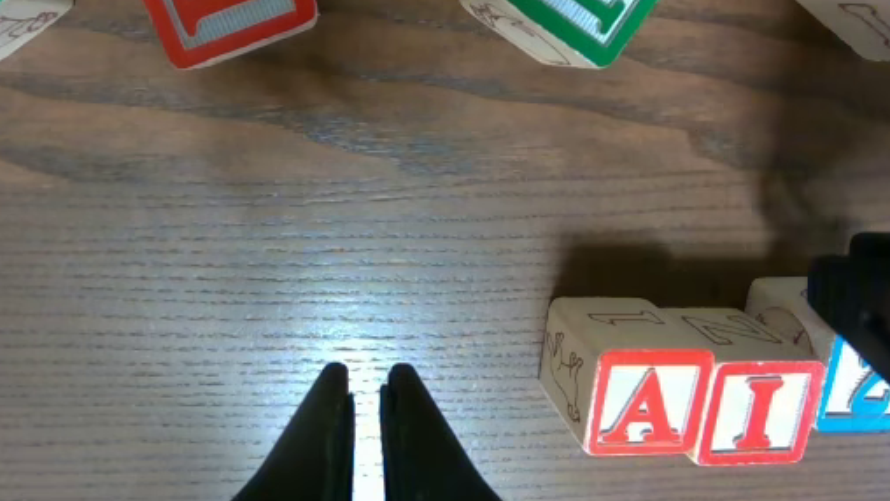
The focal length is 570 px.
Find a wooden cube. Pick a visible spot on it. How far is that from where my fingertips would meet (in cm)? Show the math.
Where the fingertips would meet: pixel (357, 397), depth ≈ 9.5 cm
Wooden cube: pixel (626, 372), depth ≈ 13.5 cm
Forward = object depth - fingertip depth = 13.5 - 9.5 = 4.0 cm
Right of the fingertips ≈ 6.4 cm
Down from the fingertips ≈ 0.9 cm
Straight-line distance = √(forward² + right² + down²) = √(4.0² + 6.4² + 0.9²) = 7.6 cm
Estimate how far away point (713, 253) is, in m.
0.163
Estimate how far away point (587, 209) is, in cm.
15.6
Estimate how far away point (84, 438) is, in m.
0.160
